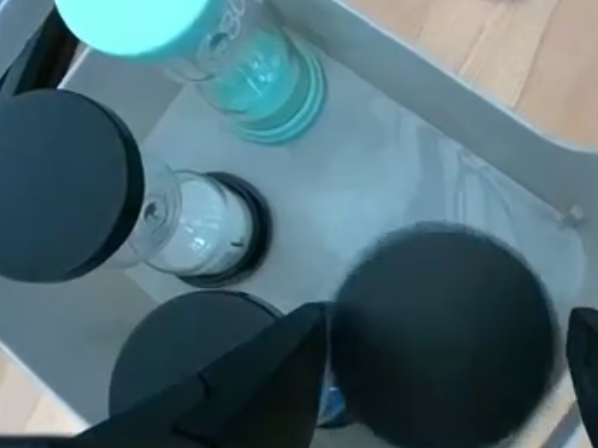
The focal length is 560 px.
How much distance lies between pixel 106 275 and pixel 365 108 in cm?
12.3

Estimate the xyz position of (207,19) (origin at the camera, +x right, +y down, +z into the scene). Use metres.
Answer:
(-0.021, -0.049, 0.142)

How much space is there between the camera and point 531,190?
197 mm

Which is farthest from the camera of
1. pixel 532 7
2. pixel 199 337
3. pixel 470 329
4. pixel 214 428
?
pixel 532 7

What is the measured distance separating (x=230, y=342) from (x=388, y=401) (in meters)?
0.037

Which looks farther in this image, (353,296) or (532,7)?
(532,7)

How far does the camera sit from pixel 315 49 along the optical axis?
0.749 feet

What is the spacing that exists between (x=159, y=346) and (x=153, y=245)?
6.0cm

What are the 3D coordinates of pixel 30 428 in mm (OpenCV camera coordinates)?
(-111, 86, 256)

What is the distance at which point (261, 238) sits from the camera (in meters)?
0.227

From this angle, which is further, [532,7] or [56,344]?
[532,7]

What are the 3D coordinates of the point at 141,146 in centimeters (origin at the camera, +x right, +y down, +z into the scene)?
(-6.5, -3.3, 25.3)

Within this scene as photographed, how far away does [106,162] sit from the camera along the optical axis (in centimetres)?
13.8

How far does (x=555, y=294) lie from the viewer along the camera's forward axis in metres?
0.192

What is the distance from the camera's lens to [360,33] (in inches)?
7.22

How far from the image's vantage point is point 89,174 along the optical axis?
13.9 centimetres

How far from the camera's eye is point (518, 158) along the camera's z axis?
17.9 cm

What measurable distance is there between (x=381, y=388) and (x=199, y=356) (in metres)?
0.041

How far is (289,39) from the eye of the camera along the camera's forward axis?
217mm

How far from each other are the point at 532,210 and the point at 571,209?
1.6cm

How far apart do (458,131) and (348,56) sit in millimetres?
50

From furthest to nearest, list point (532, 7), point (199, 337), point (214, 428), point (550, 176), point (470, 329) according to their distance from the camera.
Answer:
point (532, 7), point (550, 176), point (199, 337), point (470, 329), point (214, 428)

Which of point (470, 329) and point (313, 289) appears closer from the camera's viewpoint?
point (470, 329)
